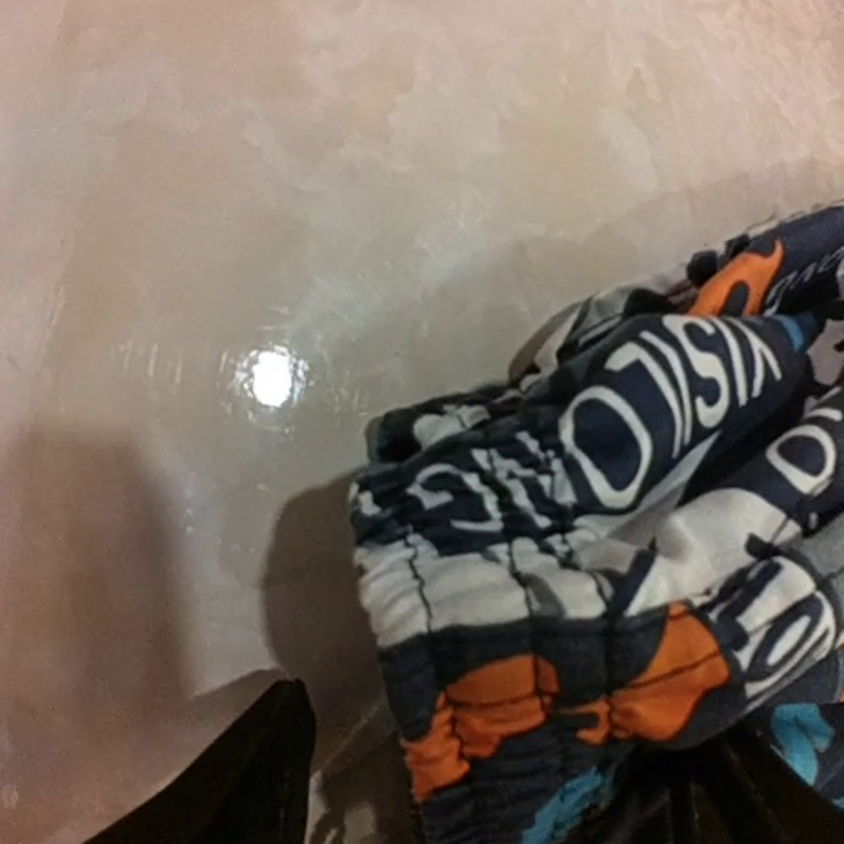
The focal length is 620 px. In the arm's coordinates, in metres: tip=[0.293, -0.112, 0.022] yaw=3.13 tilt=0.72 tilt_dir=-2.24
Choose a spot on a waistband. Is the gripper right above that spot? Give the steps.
Waistband: pixel (492, 683)
Where the gripper would land: (488, 718)
Gap right in the image ~ -0.013 m
Gap up in the image ~ 0.017 m
Image right, in the arm's axes = (cos(yaw), sin(yaw)) = (cos(3.13), sin(3.13)) = (-1.000, 0.012)
Image up, in the arm's axes = (-sin(yaw), cos(yaw)) = (-0.012, -1.000)
Move = gap right * image right + gap up * image up = -0.013 * (-1.000, 0.012) + 0.017 * (-0.012, -1.000) = (0.013, -0.017) m
New position = tip + move = (0.293, -0.112) + (0.013, -0.017) = (0.306, -0.129) m
Length of the move = sqrt(0.013**2 + (-0.017)**2) = 0.021 m
Lined up (within 0.02 m)? 0.021 >= 0.02, so no
